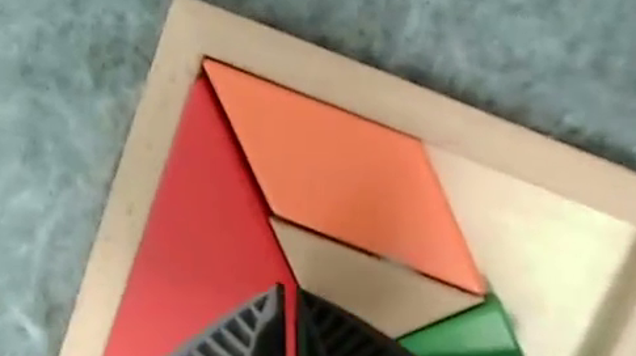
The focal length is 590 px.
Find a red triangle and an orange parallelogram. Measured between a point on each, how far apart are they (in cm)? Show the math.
Red triangle: at (190, 266), depth ≈ 12.7 cm
Orange parallelogram: at (348, 181), depth ≈ 12.0 cm
Offset in the image plane ≈ 3.8 cm
Depth offset = 12.7 - 12.0 = 0.7 cm
Total distance = sqrt(offset in the image plane^2 + depth offset^2) = sqrt(3.8^2 + 0.7^2) = 3.9 cm
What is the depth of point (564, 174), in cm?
11.6
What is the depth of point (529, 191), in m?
0.12
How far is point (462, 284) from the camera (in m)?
0.12
